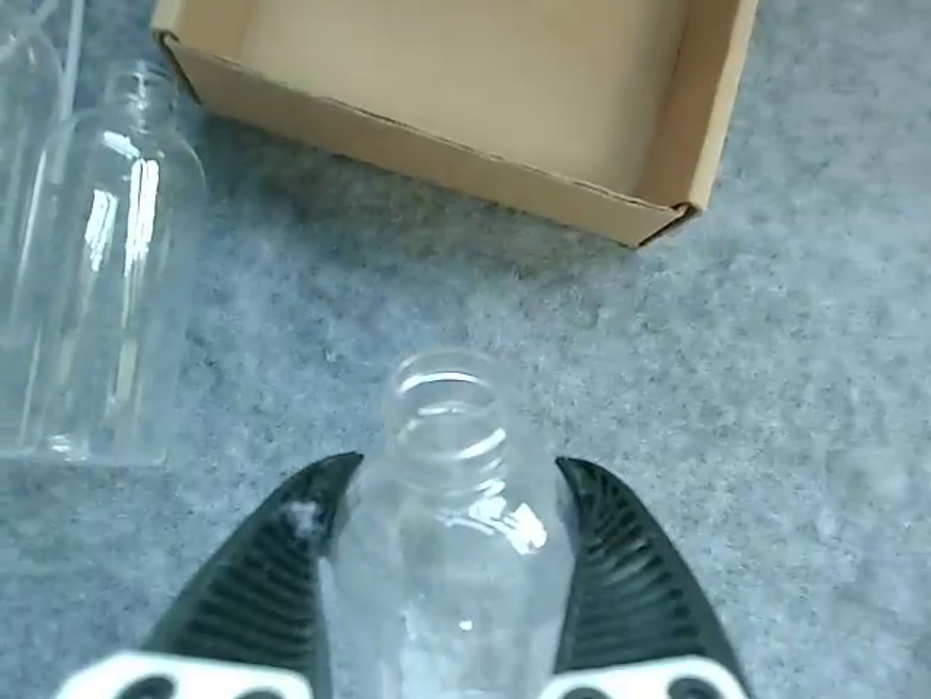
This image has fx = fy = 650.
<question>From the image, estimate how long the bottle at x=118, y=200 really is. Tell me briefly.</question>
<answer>Looks like 124 mm.</answer>
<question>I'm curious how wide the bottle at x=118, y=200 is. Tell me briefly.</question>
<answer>45 mm or so.</answer>
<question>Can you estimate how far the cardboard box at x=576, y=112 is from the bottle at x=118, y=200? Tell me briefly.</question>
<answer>~149 mm</answer>
